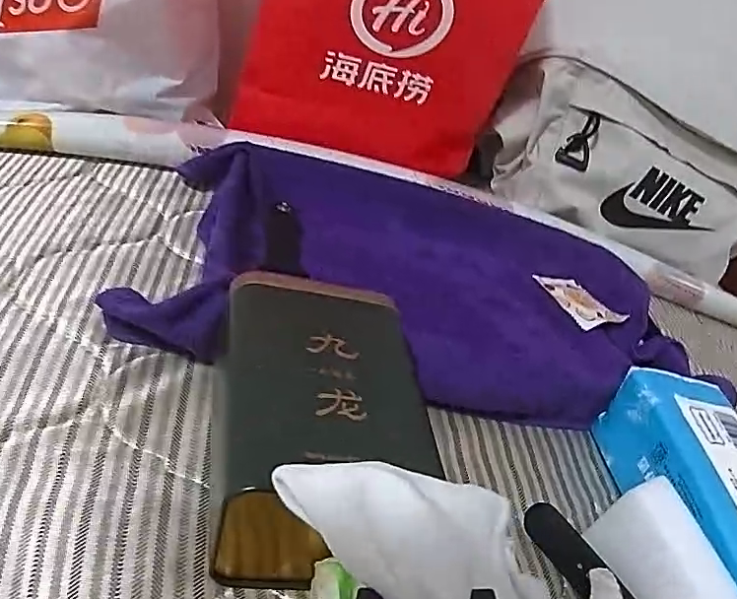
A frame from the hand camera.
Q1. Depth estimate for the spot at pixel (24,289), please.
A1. I'd say 0.308 m.

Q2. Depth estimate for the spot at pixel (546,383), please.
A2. I'd say 0.327 m.

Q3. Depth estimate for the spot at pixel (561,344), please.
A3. I'd say 0.421 m.

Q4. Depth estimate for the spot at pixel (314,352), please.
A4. I'd say 0.234 m.

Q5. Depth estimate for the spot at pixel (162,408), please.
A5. I'd say 0.270 m.

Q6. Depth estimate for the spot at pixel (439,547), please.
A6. I'd say 0.125 m.

